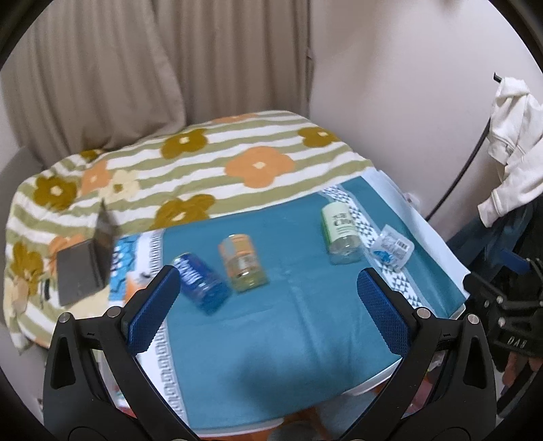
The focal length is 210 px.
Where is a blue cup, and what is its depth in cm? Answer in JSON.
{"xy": [200, 283], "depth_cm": 28.4}
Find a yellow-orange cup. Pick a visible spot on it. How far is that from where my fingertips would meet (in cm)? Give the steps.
Where the fingertips would meet: at (269, 262), depth ≈ 13.1 cm
Yellow-orange cup: at (241, 263), depth ≈ 31.1 cm
Forward = object depth - fingertip depth = 31.1 - 13.1 = 18.0 cm
Right of the fingertips ≈ -4.3 cm
Down from the fingertips ≈ 4.9 cm
Straight-line distance = √(forward² + right² + down²) = √(18.0² + (-4.3)² + 4.9²) = 19.1 cm
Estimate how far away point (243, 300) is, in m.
0.33
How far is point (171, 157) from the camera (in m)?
0.94
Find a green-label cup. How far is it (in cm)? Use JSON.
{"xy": [340, 232], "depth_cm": 35.1}
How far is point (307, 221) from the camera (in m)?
0.45
